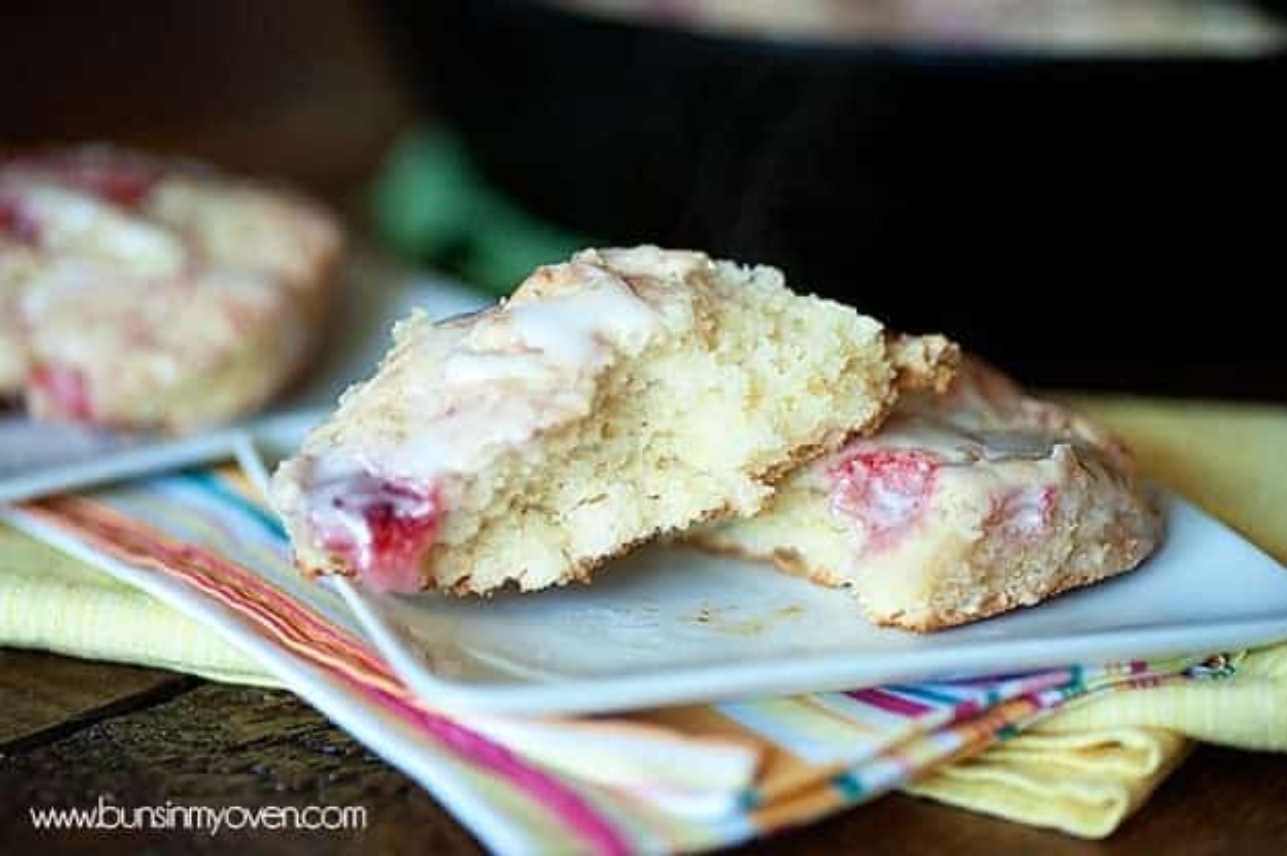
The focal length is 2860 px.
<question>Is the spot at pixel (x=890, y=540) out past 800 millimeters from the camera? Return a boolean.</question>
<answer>False</answer>
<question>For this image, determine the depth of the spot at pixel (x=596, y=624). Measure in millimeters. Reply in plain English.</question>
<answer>From the look of it, the spot at pixel (x=596, y=624) is 342 millimeters from the camera.</answer>
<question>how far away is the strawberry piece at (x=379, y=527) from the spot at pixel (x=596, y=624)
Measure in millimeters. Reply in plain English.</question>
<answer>A string stretched from the spot at pixel (x=596, y=624) to the strawberry piece at (x=379, y=527) would measure 30 millimeters.</answer>
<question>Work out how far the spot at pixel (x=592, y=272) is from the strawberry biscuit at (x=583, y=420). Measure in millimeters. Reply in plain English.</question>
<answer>The real-world distance between the spot at pixel (x=592, y=272) and the strawberry biscuit at (x=583, y=420) is approximately 23 millimeters.</answer>
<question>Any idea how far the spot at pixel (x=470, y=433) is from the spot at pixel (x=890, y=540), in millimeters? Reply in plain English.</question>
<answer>As the crow flies, the spot at pixel (x=470, y=433) to the spot at pixel (x=890, y=540) is 53 millimeters.</answer>
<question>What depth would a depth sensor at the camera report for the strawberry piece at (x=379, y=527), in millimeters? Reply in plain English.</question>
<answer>The camera depth at the strawberry piece at (x=379, y=527) is 331 millimeters.</answer>
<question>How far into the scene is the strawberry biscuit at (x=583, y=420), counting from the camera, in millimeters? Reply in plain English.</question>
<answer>The range from the camera to the strawberry biscuit at (x=583, y=420) is 338 millimeters.</answer>
